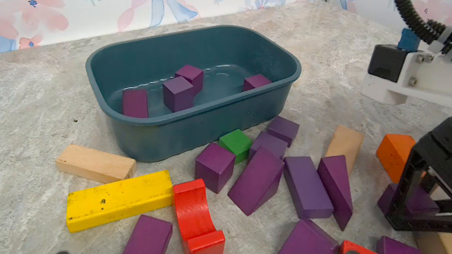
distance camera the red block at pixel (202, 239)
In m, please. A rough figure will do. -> Estimated at 0.21 m.
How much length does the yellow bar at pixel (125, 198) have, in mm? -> I'd say 88 mm.
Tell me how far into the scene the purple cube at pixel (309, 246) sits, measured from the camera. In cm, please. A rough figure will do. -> It's 21 cm away.
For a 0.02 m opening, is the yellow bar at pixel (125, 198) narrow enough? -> No.
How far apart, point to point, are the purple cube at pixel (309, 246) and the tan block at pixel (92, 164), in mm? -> Somewhere around 205 mm.
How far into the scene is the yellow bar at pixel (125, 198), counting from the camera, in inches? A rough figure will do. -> Around 10 in.
